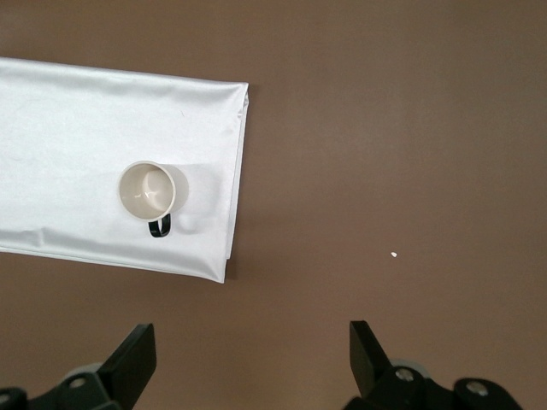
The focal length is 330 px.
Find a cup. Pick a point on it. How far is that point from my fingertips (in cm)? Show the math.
Where the fingertips would meet: at (253, 326), depth ≈ 16.4 cm
Cup: at (152, 190), depth ≈ 59.2 cm
Forward = object depth − fingertip depth = 59.2 − 16.4 = 42.8 cm
Right of the fingertips ≈ -21.0 cm
Down from the fingertips ≈ -8.9 cm
Distance = √(forward² + right² + down²) = √(42.8² + (-21.0)² + (-8.9)²) = 48.5 cm
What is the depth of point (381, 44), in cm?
54.9
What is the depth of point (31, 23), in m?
0.576
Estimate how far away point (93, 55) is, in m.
0.576
